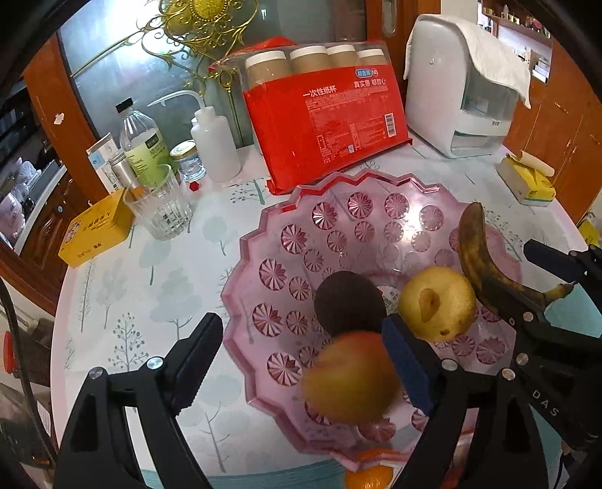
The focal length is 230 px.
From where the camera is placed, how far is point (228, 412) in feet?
0.572

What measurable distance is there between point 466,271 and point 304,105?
26.2cm

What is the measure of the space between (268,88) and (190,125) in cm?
25.3

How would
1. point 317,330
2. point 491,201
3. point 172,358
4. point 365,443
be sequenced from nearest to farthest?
point 172,358, point 365,443, point 317,330, point 491,201

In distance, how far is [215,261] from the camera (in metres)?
0.275

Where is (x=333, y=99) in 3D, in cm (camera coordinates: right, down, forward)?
(4.6, -20.9, 25.9)

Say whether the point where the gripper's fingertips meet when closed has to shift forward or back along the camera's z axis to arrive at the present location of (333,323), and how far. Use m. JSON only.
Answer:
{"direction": "forward", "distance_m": 0.037}

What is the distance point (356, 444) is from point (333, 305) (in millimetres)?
105

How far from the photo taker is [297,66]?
0.768 feet

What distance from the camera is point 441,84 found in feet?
0.859

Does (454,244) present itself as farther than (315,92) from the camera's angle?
No

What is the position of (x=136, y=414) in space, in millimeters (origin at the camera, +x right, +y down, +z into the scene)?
(-187, 182, 165)

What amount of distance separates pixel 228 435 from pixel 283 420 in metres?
0.098

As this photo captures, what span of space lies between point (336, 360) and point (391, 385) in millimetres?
38

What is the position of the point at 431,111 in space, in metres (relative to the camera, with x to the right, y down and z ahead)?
(0.250, -0.273, 0.323)

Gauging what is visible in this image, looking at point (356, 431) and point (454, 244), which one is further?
point (454, 244)

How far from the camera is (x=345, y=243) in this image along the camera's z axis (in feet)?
0.813

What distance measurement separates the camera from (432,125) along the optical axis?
1.123 ft

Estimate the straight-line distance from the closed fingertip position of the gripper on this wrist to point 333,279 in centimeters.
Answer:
6.2

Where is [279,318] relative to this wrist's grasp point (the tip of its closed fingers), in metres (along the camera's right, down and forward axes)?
(-0.017, 0.019, 0.060)

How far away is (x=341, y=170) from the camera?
35.2cm

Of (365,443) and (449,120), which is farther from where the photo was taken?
(449,120)

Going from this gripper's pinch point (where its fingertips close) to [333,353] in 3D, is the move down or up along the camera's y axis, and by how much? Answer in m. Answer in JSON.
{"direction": "down", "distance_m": 0.024}

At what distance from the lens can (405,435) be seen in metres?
0.111

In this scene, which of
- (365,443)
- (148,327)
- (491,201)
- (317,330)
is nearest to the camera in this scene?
(365,443)

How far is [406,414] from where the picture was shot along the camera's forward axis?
12.7cm

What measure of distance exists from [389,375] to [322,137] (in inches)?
11.12
